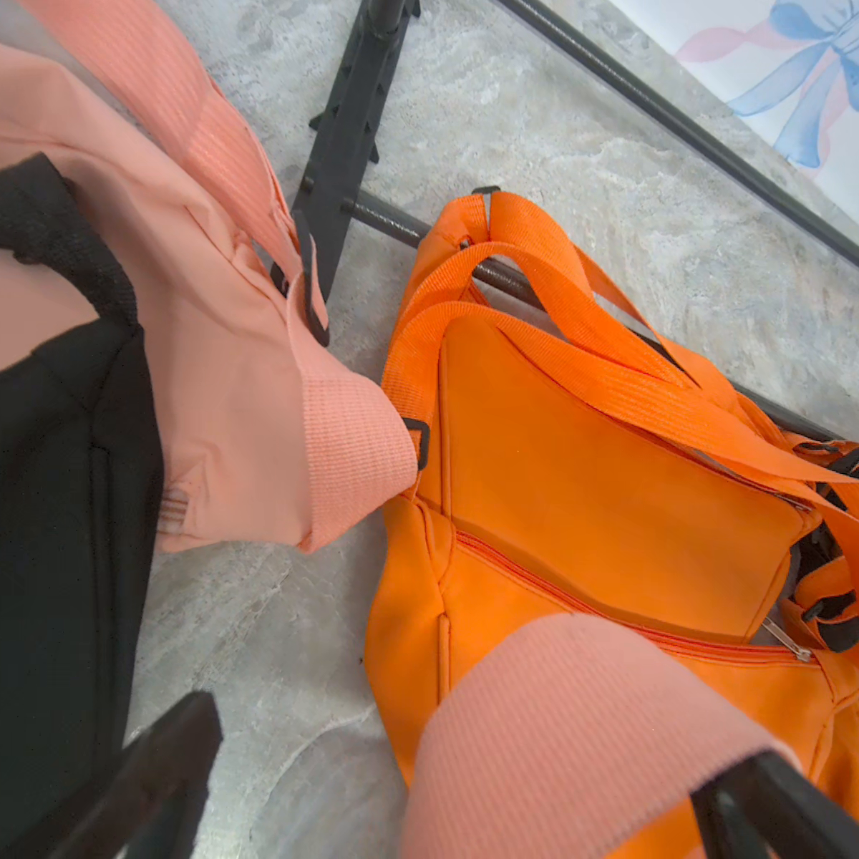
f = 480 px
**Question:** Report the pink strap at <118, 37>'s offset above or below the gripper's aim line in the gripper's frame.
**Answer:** 13.8cm up

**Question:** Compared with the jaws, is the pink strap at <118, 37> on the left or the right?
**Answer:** Left

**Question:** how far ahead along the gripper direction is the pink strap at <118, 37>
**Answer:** 18.8cm

